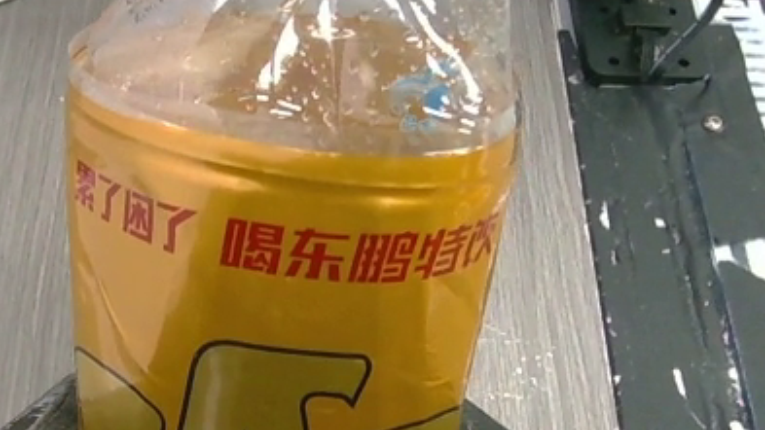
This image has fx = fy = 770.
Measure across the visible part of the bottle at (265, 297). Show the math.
Physical span: about 5.2 cm
Endpoints: (74, 297), (485, 297)
Span in the image = 485 - 74 = 411 px
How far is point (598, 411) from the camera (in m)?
0.354
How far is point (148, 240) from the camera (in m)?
0.085
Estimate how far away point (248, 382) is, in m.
0.090
